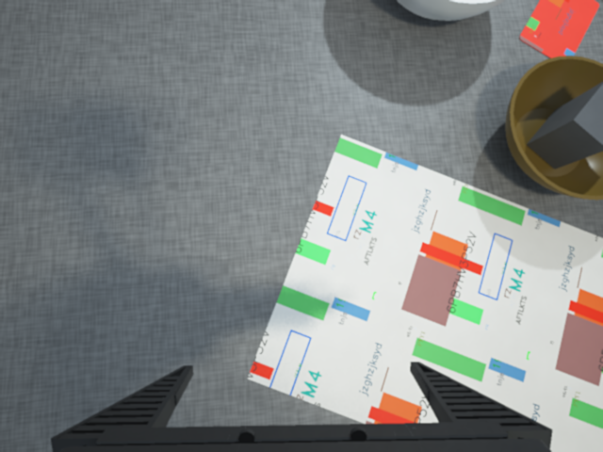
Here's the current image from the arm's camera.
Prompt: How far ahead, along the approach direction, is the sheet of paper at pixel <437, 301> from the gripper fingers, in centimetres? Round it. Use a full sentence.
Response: The fingertips would draw level with the sheet of paper at pixel <437, 301> after a forward move of 11 centimetres.

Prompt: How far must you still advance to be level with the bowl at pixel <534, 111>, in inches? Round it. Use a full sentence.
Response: The remaining forward travel before the fingers are even with the bowl at pixel <534, 111> is 6 inches.

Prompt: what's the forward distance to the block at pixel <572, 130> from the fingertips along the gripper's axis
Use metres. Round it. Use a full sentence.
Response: To be level with the block at pixel <572, 130>, the gripper must still advance 0.11 metres.

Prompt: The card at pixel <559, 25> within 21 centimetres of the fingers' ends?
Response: No.

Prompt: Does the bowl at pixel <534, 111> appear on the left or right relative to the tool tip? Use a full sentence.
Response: The bowl at pixel <534, 111> lies to the gripper's right.

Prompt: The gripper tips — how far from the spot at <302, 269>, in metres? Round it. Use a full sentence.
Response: The separation between the fingertips and the spot at <302, 269> measures 0.11 metres.

